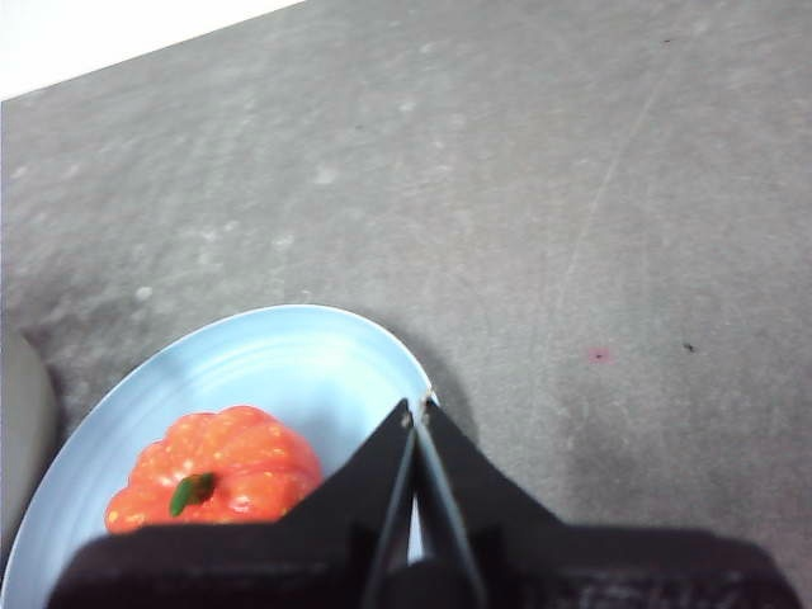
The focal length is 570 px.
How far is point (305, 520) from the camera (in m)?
0.077
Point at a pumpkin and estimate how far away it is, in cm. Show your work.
Pixel: (222, 476)
Opposite edges: (129, 473), (317, 457)
Size in the image = sqrt((317 - 129)**2 + (473 - 457)**2) = 189 px
Actual size ~ 7.1 cm
Distance from the camera = focal length * actual size / size in the image = 570 * 7.1 / 189 = 21.4 cm
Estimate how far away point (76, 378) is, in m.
0.349
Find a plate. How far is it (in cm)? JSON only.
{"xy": [325, 362], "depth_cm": 29.3}
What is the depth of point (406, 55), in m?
0.487
